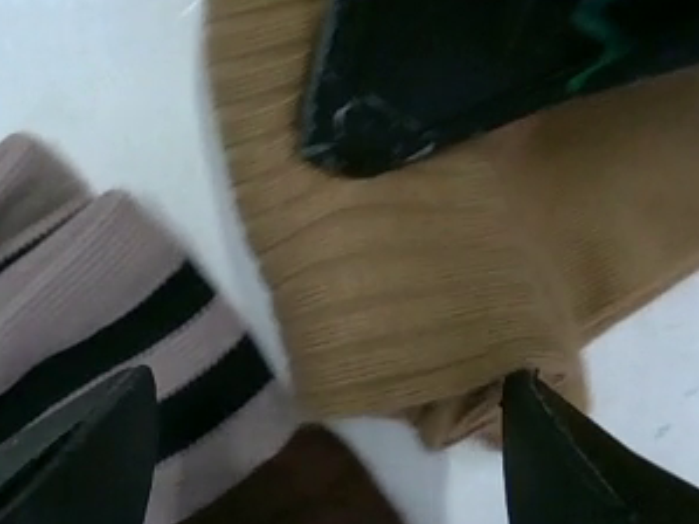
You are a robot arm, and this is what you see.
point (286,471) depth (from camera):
179 mm
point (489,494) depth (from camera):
195 mm
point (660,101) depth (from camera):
172 mm
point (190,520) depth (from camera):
177 mm
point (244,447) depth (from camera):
178 mm
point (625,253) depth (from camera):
176 mm
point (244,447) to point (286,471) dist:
9 mm
